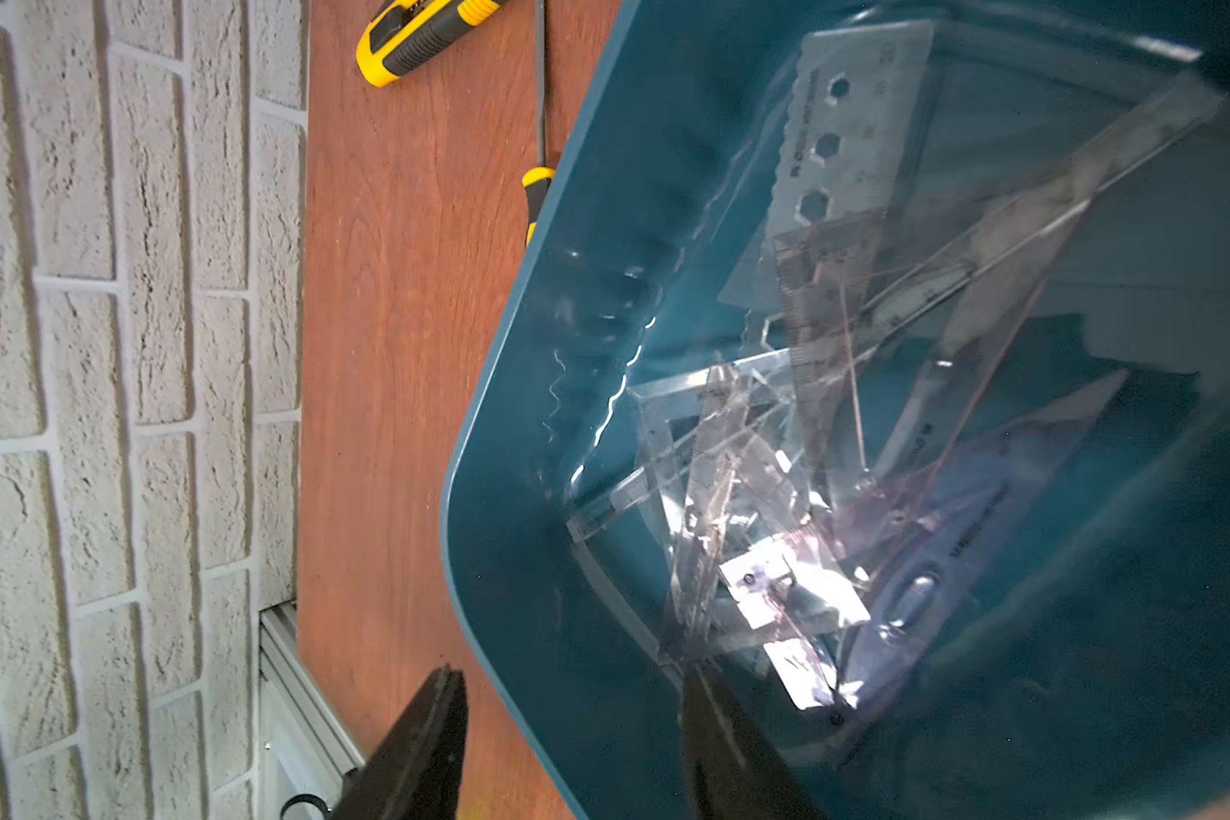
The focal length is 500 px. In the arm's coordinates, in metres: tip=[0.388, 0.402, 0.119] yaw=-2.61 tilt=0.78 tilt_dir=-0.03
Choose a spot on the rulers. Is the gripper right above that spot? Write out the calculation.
Rulers: at (773, 520)
Going straight down, the gripper lands at: (768, 559)
Error right in the image ~ 0.001 m
Error up in the image ~ 0.013 m
Image right, in the arm's axes = (cos(yaw), sin(yaw)) = (cos(-2.61), sin(-2.61)) = (-0.862, -0.507)
Image up, in the arm's axes = (-sin(yaw), cos(yaw)) = (0.507, -0.862)
Move = error right * image right + error up * image up = 0.001 * (-0.862, -0.507) + 0.013 * (0.507, -0.862) = (0.006, -0.012) m
Target = tip + move = (0.388, 0.402) + (0.006, -0.012) = (0.394, 0.390) m
Distance to move = sqrt(0.006**2 + (-0.012)**2) = 0.013 m
Lined up (within 0.02 m)? 0.013 < 0.02, so yes
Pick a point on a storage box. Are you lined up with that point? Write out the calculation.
Storage box: at (464, 520)
Going straight down, the gripper lands at: (768, 559)
Error right in the image ~ -0.101 m
Error up in the image ~ 0.006 m
Image right, in the arm's axes = (cos(yaw), sin(yaw)) = (cos(-2.61), sin(-2.61)) = (-0.862, -0.507)
Image up, in the arm's axes = (-sin(yaw), cos(yaw)) = (0.507, -0.862)
Move = error right * image right + error up * image up = -0.101 * (-0.862, -0.507) + 0.006 * (0.507, -0.862) = (0.090, 0.046) m
Target = tip + move = (0.388, 0.402) + (0.090, 0.046) = (0.478, 0.448) m
Distance to move = sqrt(0.090**2 + 0.046**2) = 0.101 m
Lined up (within 0.02 m)? 0.101 >= 0.02, so no
